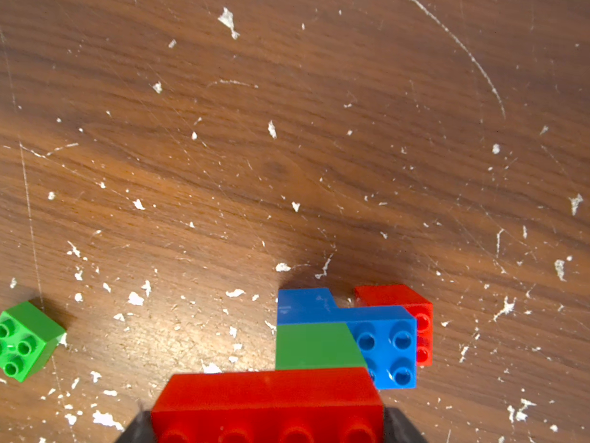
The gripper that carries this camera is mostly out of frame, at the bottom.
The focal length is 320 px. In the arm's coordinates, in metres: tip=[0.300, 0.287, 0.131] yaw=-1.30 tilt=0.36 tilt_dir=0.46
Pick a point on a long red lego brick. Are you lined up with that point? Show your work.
Long red lego brick: at (268, 440)
Going straight down, the gripper lands at: (261, 432)
Gap right in the picture: about 0.003 m
Gap up in the picture: about 0.006 m, ignoring height (the point only appears below the landing spot because of the viewpoint)
Picture right, in the arm's axes = (cos(yaw), sin(yaw)) = (cos(-1.30), sin(-1.30)) = (0.267, -0.964)
Picture up, in the arm's axes = (-sin(yaw), cos(yaw)) = (0.964, 0.267)
Move = gap right * picture right + gap up * picture up = 0.003 * (0.267, -0.964) + 0.006 * (0.964, 0.267) = (0.007, -0.001) m
Target = tip + move = (0.300, 0.287) + (0.007, -0.001) = (0.307, 0.286) m
Length of the move = sqrt(0.007^2 + (-0.001)^2) = 0.007 m
Lined up (within 0.02 m)? 0.007 < 0.02, so yes
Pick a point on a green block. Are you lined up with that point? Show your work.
Green block: at (26, 336)
Going straight down, the gripper lands at: (261, 432)
Gap right in the picture: about -0.151 m
Gap up in the picture: about -0.012 m, ignoring height (the point only appears above the landing spot because of the viewpoint)
Picture right, in the arm's axes = (cos(yaw), sin(yaw)) = (cos(-1.30), sin(-1.30)) = (0.267, -0.964)
Picture up, in the arm's axes = (-sin(yaw), cos(yaw)) = (0.964, 0.267)
Move = gap right * picture right + gap up * picture up = -0.151 * (0.267, -0.964) + (-0.012) * (0.964, 0.267) = (-0.052, 0.142) m
Target = tip + move = (0.300, 0.287) + (-0.052, 0.142) = (0.248, 0.429) m
Length of the move = sqrt((-0.052)^2 + 0.142^2) = 0.151 m
Lined up (within 0.02 m)? 0.151 >= 0.02, so no
